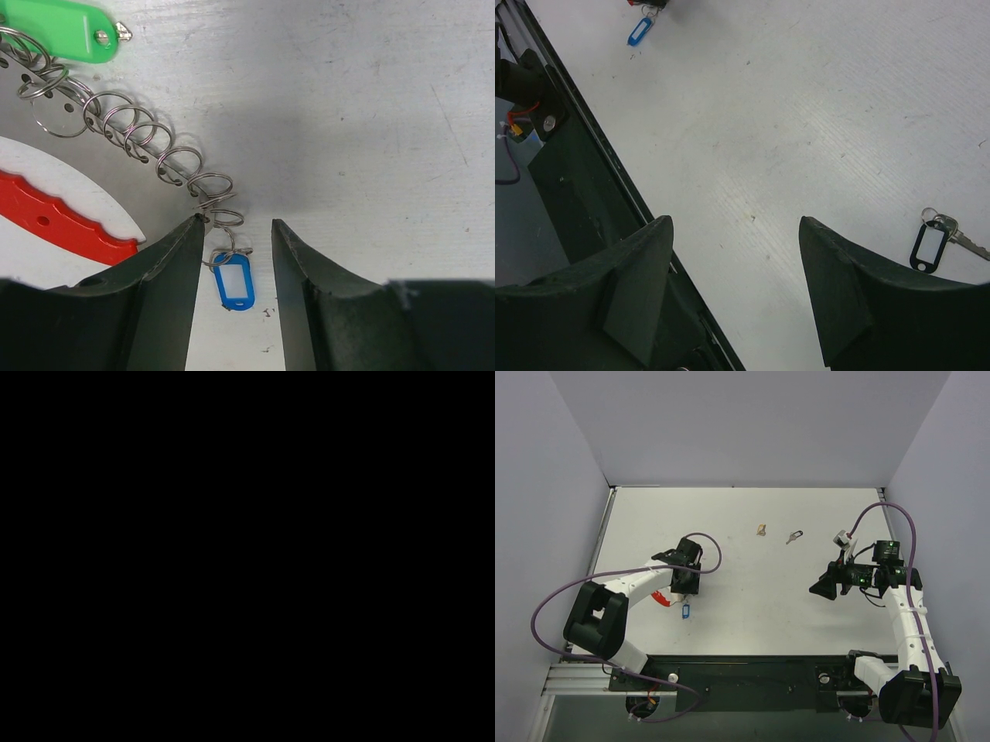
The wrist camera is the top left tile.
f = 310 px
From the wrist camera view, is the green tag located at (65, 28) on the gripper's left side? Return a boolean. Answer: True
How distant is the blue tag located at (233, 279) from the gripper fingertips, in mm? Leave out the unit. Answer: 57
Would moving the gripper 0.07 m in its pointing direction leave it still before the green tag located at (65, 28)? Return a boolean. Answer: False
